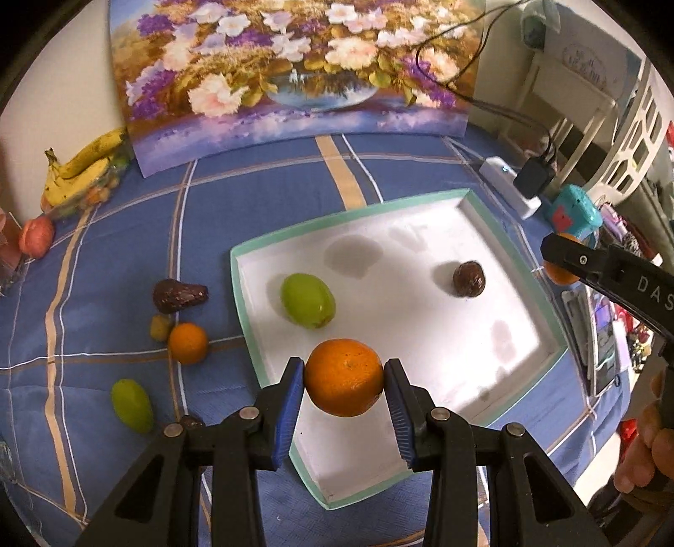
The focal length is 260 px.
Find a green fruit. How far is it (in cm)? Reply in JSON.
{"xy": [307, 298], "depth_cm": 18.9}
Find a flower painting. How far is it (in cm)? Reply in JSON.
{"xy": [333, 73], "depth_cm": 26.4}
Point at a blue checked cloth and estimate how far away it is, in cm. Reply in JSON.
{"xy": [279, 183], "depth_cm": 28.3}
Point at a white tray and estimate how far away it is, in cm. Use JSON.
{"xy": [387, 261], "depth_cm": 24.8}
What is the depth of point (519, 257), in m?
0.238
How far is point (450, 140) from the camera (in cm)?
38.2
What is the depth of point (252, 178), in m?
0.287
